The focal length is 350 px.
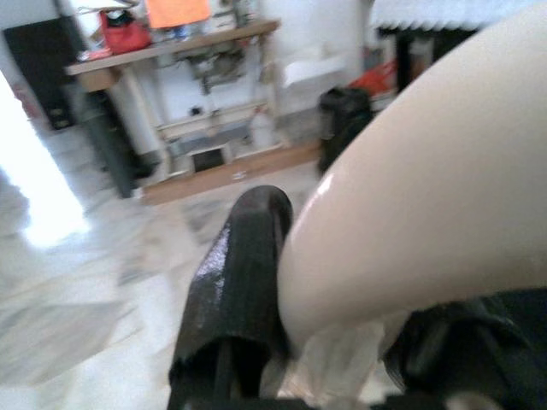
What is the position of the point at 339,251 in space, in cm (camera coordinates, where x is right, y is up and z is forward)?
(1.3, -0.9, 6.6)

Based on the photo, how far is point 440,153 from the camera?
2.16 inches

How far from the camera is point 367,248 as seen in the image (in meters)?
0.06

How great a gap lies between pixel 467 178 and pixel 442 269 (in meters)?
0.02

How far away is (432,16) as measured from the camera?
43.51 inches

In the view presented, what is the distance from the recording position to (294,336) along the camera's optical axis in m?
0.07

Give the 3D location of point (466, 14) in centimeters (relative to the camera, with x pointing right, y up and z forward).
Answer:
(55.6, 54.5, 99.8)

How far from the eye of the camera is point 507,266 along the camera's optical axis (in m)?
0.05

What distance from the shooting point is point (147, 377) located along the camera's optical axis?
3.149 feet

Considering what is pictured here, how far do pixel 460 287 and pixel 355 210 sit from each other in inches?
0.86

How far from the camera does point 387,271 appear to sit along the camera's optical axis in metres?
0.06

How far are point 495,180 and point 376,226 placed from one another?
0.76 inches

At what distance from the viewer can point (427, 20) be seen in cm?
112.9

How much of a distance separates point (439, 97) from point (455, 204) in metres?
0.02

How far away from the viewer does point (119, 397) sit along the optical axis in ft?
3.04

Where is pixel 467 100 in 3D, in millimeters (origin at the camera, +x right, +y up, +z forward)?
(30, 16, 54)
